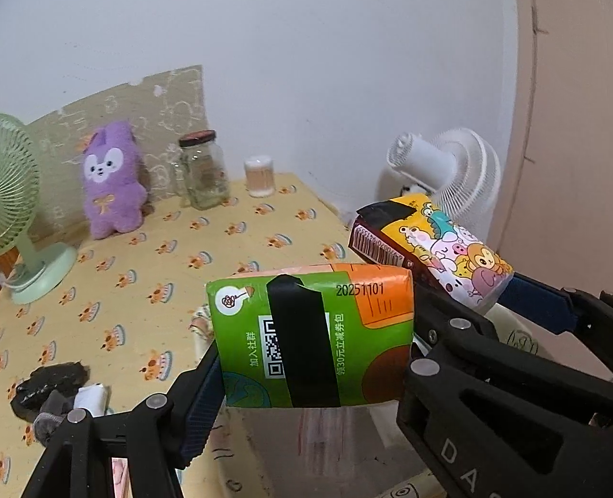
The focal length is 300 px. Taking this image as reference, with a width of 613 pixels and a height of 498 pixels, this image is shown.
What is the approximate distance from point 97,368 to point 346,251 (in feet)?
1.138

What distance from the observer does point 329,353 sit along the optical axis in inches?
3.73

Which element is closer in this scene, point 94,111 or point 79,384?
point 79,384

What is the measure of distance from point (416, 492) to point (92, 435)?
4.69 inches

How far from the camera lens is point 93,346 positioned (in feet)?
0.879

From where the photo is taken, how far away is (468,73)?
72.1 cm

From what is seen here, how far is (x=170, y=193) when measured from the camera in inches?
23.86

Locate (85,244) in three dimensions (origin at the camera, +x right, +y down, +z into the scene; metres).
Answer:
(-0.447, -0.017, 0.472)

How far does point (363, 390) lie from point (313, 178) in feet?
2.223

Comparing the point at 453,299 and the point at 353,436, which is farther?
the point at 353,436

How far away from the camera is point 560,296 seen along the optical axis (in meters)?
0.090

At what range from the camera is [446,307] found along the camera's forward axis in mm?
96

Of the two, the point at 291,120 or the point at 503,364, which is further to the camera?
the point at 291,120

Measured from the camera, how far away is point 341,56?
23.10 inches

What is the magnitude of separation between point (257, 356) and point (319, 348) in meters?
0.021

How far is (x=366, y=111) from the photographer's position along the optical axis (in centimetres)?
68.8

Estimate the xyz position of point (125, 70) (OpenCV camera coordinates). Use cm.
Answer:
(-36.3, -36.6, 42.9)

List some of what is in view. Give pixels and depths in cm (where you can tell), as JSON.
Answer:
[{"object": "glass jar", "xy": [202, 171]}, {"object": "purple plush", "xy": [111, 180], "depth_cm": 44.7}, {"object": "pale yellow fabric bin", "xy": [339, 478], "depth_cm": 14.4}, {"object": "yellow patterned cloth", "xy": [176, 266], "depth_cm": 38.9}, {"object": "small cup", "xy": [260, 175], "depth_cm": 54.6}]
